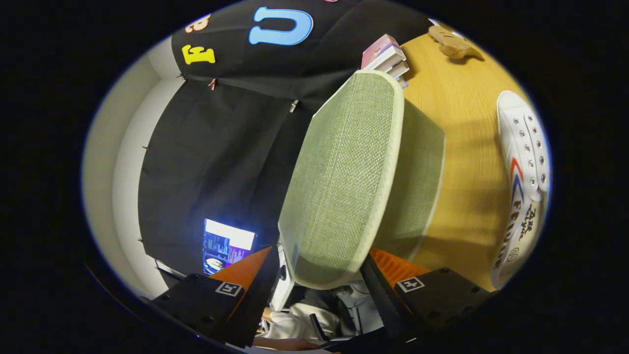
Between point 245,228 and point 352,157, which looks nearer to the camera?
point 352,157

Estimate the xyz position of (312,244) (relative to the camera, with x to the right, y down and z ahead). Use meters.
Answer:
(-0.005, 0.055, 0.118)

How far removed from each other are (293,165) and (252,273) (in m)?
0.970

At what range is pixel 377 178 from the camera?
0.101 metres

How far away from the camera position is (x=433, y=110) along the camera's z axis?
0.223m

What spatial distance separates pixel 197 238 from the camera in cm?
82.0

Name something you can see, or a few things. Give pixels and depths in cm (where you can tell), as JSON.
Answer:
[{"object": "lit screen", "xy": [228, 246], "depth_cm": 83.5}, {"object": "wooden table", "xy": [467, 123]}, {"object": "tan plush toy", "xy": [452, 42]}, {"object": "white canvas shoe", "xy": [523, 187]}]

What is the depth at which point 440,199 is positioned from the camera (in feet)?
0.622

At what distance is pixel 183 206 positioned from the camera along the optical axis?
79.4cm

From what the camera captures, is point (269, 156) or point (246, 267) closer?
point (246, 267)

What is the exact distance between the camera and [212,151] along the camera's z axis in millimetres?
859

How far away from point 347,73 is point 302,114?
0.447m

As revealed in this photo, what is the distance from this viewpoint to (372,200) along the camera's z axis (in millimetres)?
101

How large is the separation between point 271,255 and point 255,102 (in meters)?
1.137

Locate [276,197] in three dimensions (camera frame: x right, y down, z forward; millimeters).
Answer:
(-269, 107, 1009)

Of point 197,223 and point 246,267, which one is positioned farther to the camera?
point 197,223

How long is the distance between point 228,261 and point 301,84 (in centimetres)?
142.5

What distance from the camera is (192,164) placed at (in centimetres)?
81.6
